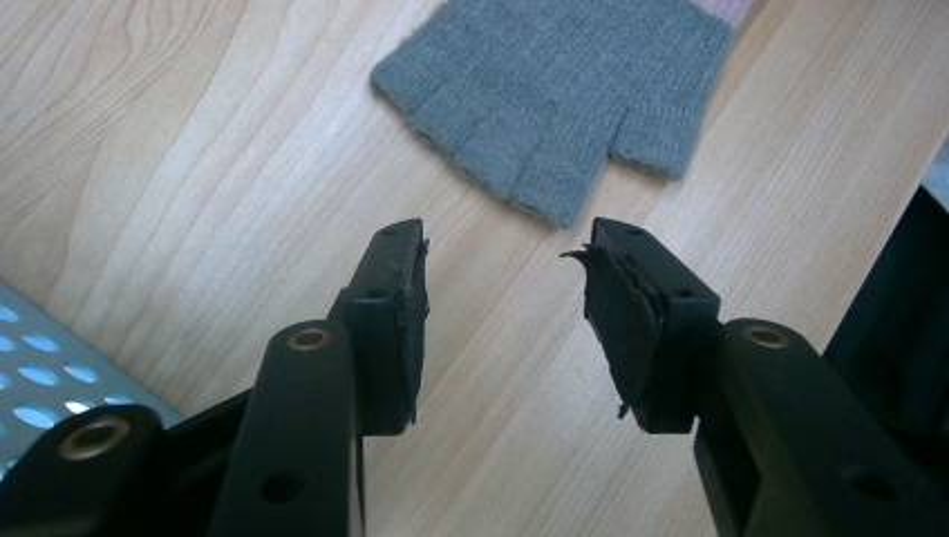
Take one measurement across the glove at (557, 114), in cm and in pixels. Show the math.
Real span ≈ 11.3 cm
Opposite edges: (401, 114), (703, 114)
Apparent span = 703 - 401 = 302 px
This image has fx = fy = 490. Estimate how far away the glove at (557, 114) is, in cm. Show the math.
Depth = focal length * real span / apparent span = 490 * 11.3 / 302 = 18.3 cm
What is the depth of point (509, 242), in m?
0.176
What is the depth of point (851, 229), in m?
0.186
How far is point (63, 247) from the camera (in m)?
0.166
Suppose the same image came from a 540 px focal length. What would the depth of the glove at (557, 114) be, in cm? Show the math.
Depth = focal length * real span / apparent span = 540 * 11.3 / 302 = 20.2 cm
